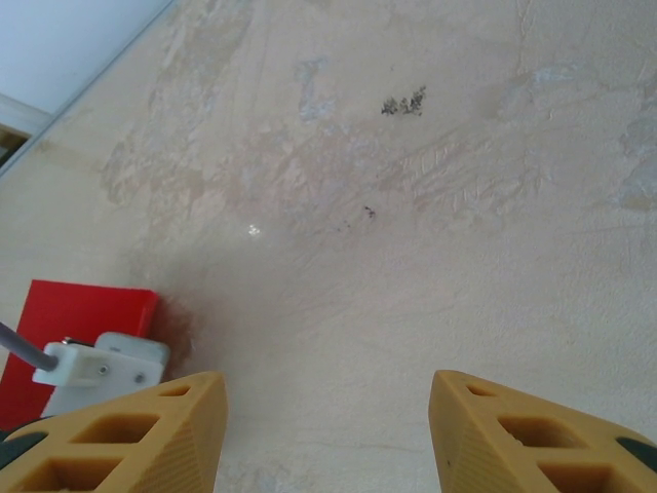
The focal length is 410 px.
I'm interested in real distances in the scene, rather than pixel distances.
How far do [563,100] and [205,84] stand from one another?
11.92 inches

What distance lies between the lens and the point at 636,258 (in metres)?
0.184

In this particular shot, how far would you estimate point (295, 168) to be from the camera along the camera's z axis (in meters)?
0.303

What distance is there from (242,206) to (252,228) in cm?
2.2

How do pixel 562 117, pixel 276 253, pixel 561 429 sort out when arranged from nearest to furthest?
1. pixel 561 429
2. pixel 562 117
3. pixel 276 253

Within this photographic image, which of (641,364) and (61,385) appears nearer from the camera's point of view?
(641,364)

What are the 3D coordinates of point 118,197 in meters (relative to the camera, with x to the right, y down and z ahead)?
(-0.221, -0.049, 0.428)

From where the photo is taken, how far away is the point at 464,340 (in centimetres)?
21.8

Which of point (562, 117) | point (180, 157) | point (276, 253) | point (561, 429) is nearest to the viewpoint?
point (561, 429)

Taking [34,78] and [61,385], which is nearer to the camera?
[61,385]

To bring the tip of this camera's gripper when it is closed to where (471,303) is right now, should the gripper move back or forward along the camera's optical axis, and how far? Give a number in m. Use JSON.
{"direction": "forward", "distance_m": 0.125}

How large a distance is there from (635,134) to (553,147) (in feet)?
0.114

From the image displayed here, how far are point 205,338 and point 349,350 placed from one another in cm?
13.0

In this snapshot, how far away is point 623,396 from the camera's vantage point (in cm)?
17.8

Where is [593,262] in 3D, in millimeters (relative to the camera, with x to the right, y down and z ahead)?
(129, 9, 193)

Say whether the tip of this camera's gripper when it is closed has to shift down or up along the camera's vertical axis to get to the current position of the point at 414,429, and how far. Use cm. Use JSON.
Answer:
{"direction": "down", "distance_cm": 6.9}

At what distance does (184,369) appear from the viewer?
328mm

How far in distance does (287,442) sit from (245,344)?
74mm

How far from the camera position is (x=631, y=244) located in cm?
18.6

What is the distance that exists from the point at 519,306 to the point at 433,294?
1.79 inches

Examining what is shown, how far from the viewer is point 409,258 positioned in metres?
0.243

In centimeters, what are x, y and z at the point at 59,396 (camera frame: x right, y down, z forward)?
(-14.5, 8.3, 21.8)

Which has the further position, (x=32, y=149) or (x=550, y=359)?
(x=32, y=149)

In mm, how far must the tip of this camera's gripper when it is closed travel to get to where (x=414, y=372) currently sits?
149

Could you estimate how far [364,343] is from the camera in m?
0.248

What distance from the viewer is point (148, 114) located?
16.79 inches

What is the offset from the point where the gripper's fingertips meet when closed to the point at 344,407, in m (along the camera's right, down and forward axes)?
(0.011, 0.066, 0.154)
